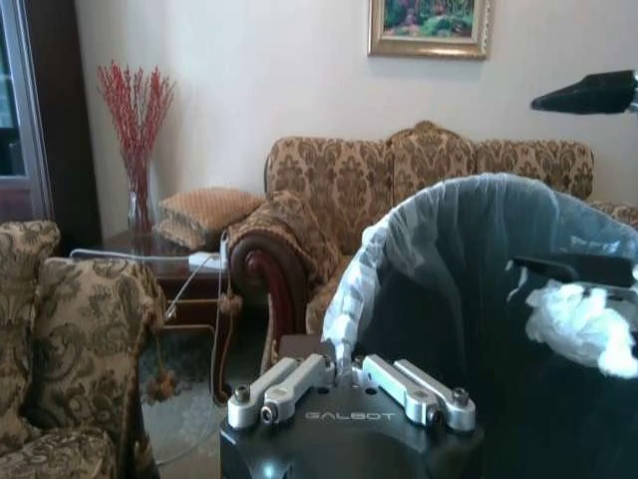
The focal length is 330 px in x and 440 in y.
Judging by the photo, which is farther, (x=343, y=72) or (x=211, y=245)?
(x=343, y=72)

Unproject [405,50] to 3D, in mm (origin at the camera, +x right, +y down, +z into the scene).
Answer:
(553, -967, 2164)

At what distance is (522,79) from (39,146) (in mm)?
2962

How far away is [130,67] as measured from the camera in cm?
205.0

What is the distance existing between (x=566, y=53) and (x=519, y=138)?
520 millimetres

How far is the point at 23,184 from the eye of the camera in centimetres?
169.8

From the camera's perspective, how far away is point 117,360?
0.802 meters

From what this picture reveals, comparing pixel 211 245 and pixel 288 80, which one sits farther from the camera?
pixel 288 80

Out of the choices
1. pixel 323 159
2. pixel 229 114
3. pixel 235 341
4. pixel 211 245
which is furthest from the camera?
pixel 229 114

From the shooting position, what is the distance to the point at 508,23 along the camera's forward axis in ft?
7.181

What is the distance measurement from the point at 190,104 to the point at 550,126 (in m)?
2.495

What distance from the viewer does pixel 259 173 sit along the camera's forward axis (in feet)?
7.223

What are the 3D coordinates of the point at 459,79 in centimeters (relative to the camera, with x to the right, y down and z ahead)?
(94.0, -84.6, 222.6)

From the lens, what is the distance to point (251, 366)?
60.52 inches

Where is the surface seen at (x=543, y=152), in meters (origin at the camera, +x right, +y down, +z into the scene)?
(1.387, -0.428, 2.020)

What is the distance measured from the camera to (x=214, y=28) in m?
2.052

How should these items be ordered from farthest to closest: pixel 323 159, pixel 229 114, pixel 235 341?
1. pixel 229 114
2. pixel 323 159
3. pixel 235 341

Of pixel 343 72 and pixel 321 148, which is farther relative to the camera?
pixel 343 72

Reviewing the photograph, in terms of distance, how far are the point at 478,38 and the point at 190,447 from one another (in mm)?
2457

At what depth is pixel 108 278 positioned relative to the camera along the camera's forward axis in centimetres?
86.3

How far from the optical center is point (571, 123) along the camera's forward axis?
2278 mm

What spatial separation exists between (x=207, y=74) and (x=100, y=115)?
0.715 meters

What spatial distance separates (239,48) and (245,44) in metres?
0.043
